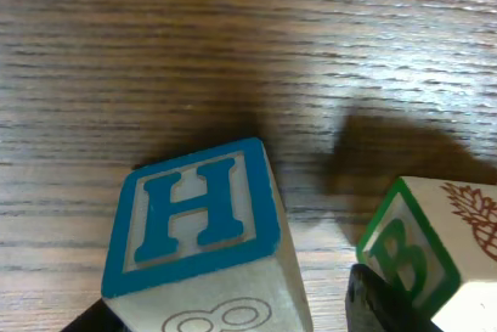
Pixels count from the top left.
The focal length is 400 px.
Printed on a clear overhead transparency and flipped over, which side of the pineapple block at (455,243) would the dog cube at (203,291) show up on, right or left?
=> right
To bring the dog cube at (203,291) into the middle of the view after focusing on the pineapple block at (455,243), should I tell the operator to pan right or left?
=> left
